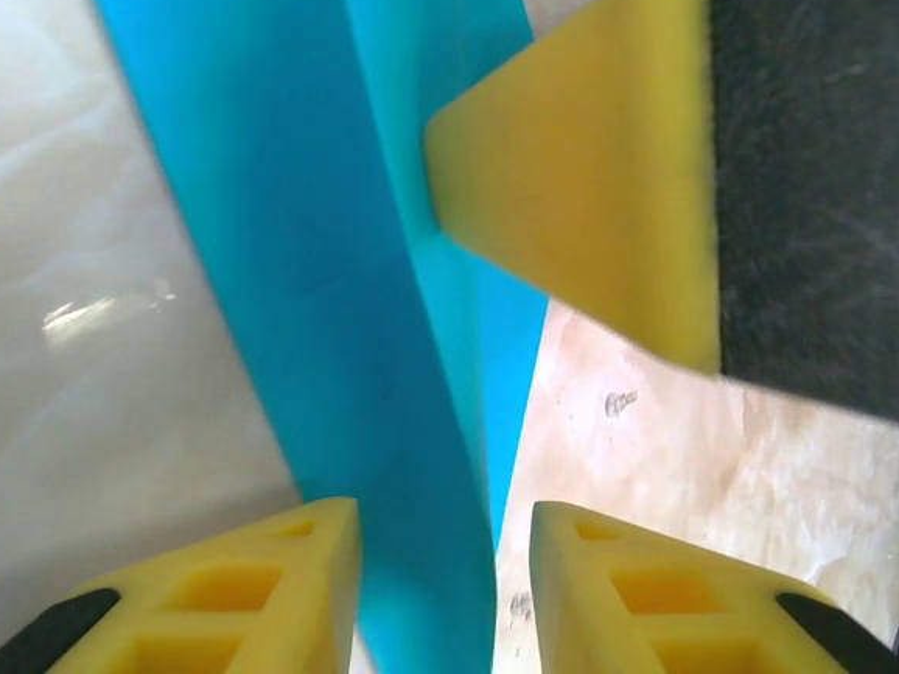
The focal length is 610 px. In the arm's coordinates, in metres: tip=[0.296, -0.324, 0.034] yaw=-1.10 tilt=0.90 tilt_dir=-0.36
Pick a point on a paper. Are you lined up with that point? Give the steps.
Paper: pixel (314, 161)
Where the gripper would land if it went straight down: (409, 518)
Gap right in the picture ~ -0.019 m
Gap up in the picture ~ 0.056 m
Picture right, in the arm's axes = (cos(yaw), sin(yaw)) = (cos(-1.10), sin(-1.10)) = (0.454, -0.891)
Picture up, in the arm's axes = (-sin(yaw), cos(yaw)) = (0.891, 0.454)
Move = gap right * picture right + gap up * picture up = -0.019 * (0.454, -0.891) + 0.056 * (0.891, 0.454) = (0.041, 0.042) m
Target = tip + move = (0.296, -0.324) + (0.041, 0.042) = (0.337, -0.282) m
Distance to move = sqrt(0.041**2 + 0.042**2) = 0.059 m
Lined up (within 0.02 m)? 0.059 >= 0.02, so no
